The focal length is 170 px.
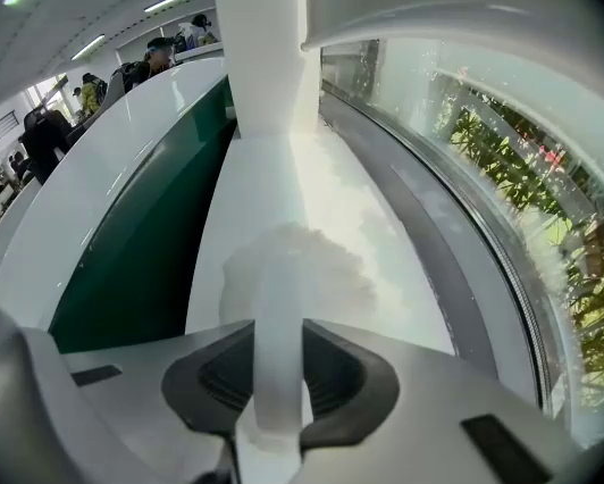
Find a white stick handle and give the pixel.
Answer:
(276, 373)

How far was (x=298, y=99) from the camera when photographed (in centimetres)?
33.3

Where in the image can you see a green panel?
(137, 243)

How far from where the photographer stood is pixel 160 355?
4.8cm

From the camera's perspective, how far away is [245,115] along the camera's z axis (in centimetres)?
33.9

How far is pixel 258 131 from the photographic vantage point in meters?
0.378

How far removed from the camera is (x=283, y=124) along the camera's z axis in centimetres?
37.7

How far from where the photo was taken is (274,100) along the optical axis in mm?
324

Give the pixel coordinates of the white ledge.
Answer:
[378, 219]

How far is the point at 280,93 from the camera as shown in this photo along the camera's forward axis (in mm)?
314

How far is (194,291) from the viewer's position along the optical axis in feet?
0.554

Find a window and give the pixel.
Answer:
(514, 185)
